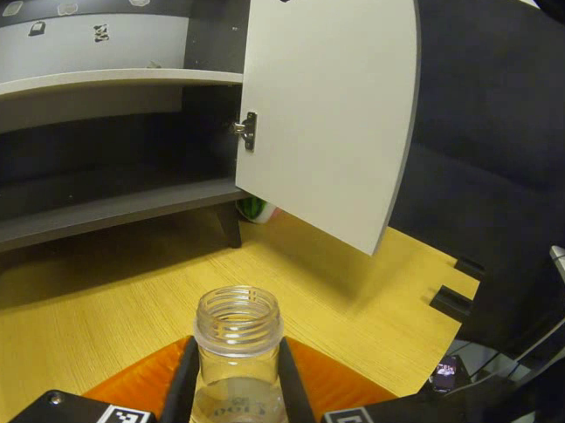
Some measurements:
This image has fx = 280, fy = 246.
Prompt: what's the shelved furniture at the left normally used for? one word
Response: Storage

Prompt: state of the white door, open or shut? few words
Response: It's open

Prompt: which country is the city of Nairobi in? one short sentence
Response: Nairobi is in Kenya.

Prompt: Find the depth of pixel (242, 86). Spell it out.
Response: thirty-six centimetres

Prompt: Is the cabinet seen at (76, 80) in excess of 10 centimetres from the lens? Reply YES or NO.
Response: YES

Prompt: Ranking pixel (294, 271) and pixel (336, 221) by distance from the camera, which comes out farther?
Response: pixel (294, 271)

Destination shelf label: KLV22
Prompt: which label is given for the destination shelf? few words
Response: KLV22

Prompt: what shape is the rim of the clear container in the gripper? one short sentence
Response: The rim is round.

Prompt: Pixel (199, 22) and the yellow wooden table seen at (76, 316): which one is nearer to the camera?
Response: the yellow wooden table seen at (76, 316)

